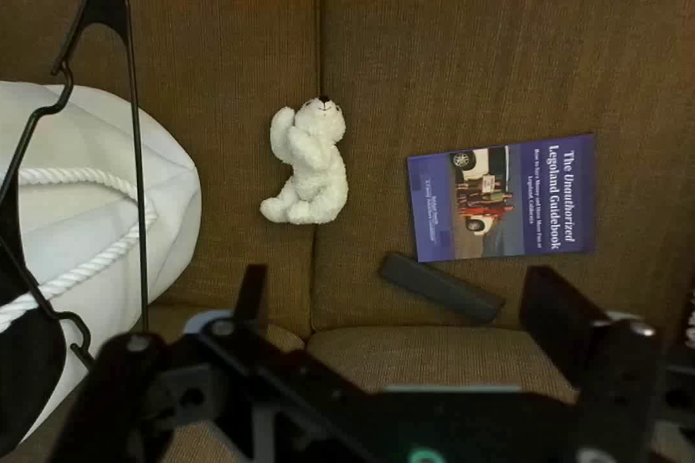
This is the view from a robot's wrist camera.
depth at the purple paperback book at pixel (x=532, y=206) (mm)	626
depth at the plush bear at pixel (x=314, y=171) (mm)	635
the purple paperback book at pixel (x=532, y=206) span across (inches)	6
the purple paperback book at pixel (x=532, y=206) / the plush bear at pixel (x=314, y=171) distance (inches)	12
